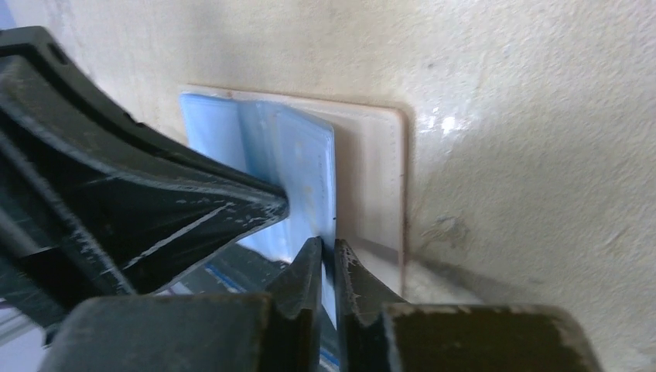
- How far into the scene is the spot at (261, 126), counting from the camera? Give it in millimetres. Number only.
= 170
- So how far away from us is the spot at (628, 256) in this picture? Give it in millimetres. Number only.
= 91
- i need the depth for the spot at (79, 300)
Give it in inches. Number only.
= 4.9
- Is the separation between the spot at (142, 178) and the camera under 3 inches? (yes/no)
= no
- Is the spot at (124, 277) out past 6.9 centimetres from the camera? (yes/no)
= yes
